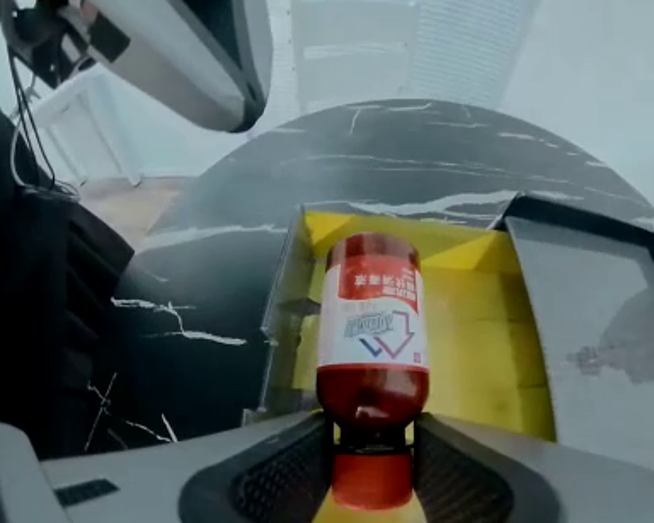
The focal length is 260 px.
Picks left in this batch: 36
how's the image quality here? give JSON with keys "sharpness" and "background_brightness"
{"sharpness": "slightly soft", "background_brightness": "bright, washed out"}
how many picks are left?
36 picks
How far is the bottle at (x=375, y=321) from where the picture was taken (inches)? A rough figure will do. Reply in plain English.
I'd estimate 4 in.
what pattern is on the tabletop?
white marble-like veins
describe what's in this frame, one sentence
A gripper holds a red bottle with a red and white label, cap toward the gripper, over an open box with a yellow interior on a round dark table.
